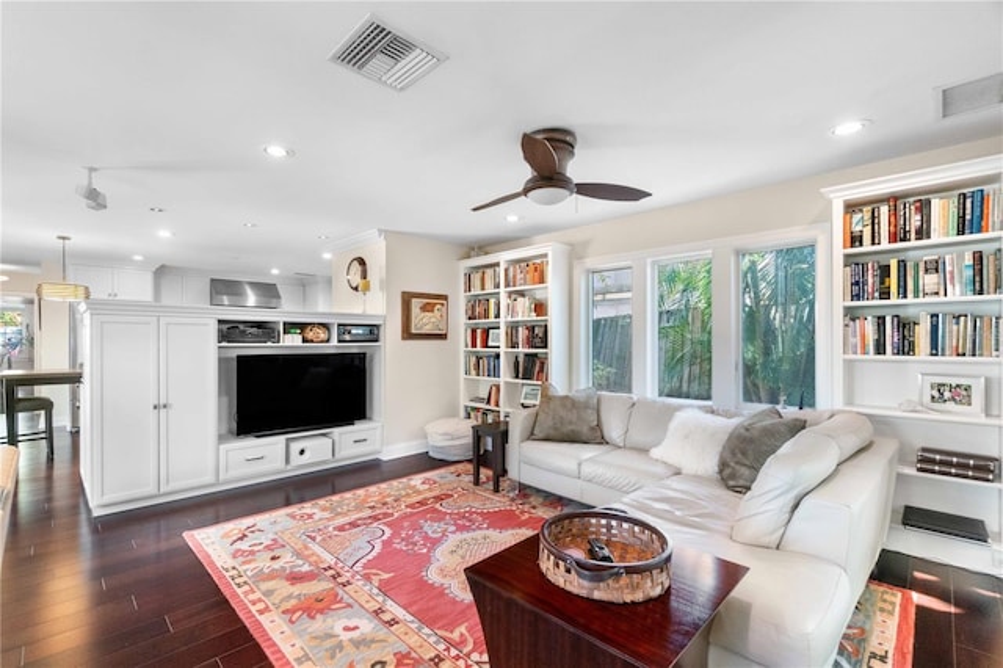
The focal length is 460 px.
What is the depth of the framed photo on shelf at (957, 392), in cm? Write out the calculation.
Edge pixels: (919, 393), (985, 396)
Physical size ≈ 38.8 cm
Apparent size = √((985 - 919)² + (396 - 393)²) = 66 px
Distance from the camera = focal length · physical size / apparent size = 460 · 38.8 / 66 = 270.4 cm
